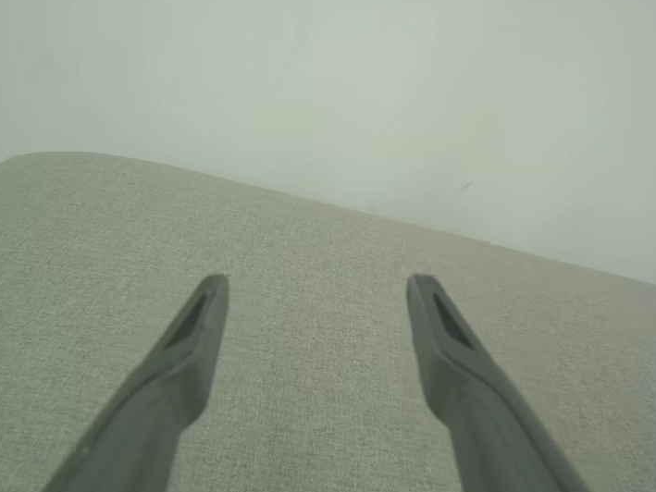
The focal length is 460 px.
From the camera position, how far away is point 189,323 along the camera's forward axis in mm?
88

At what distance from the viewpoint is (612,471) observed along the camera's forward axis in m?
0.25

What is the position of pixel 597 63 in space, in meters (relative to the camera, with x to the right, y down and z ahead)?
(0.323, -0.220, 0.545)

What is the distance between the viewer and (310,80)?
21.97 inches

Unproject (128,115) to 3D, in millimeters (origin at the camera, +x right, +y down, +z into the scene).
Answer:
(-266, -174, 583)

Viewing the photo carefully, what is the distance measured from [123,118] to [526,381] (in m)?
0.56

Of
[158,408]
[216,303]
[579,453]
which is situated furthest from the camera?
[579,453]

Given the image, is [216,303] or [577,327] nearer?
[216,303]

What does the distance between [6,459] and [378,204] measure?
0.52m

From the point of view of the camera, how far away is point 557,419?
0.27 m

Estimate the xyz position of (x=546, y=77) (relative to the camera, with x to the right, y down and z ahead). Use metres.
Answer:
(0.265, -0.206, 0.553)

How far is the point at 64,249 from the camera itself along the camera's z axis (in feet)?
0.97

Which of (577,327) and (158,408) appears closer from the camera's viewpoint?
(158,408)

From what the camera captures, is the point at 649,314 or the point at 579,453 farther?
the point at 649,314

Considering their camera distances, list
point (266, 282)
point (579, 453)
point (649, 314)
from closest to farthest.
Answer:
point (579, 453) < point (266, 282) < point (649, 314)

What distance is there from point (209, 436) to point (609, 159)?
0.61 metres

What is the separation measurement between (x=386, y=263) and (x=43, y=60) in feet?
1.68

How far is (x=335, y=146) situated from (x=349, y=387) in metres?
0.41

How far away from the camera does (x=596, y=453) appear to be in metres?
0.26

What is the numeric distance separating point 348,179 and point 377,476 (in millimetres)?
456

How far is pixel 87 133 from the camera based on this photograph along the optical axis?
59.6 centimetres

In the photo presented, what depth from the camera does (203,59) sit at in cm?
54.7

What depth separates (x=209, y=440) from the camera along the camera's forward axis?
20.8 centimetres
